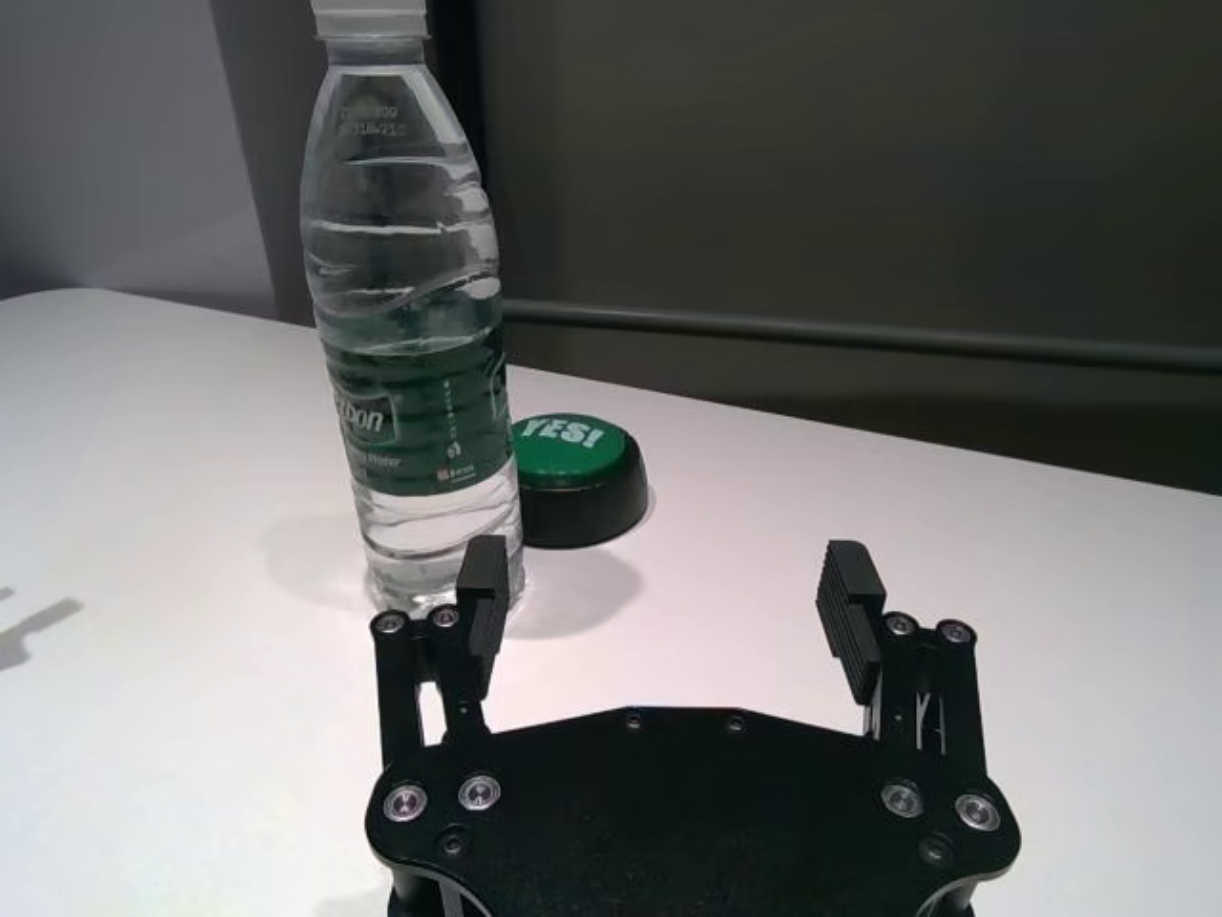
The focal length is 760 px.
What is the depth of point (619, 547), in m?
0.356
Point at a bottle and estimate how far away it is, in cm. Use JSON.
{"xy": [396, 218], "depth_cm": 22.1}
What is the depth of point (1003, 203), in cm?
76.7
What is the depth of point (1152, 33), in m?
0.665
